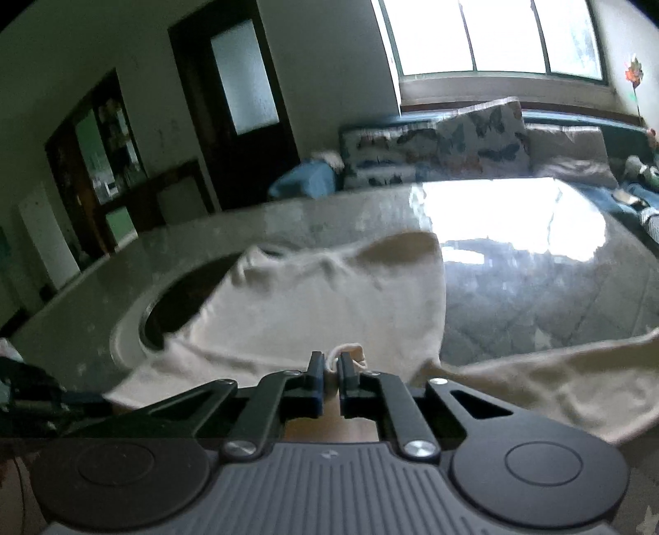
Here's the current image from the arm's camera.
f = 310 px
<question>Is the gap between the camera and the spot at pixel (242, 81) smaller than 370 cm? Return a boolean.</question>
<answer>True</answer>
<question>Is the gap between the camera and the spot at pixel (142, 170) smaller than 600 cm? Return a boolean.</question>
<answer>True</answer>
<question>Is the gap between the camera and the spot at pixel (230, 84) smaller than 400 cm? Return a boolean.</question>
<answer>True</answer>
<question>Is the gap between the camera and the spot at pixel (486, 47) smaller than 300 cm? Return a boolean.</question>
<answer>True</answer>
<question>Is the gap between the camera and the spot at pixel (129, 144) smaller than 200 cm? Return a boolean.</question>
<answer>False</answer>
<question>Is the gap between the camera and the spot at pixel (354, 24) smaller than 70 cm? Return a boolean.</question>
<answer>False</answer>
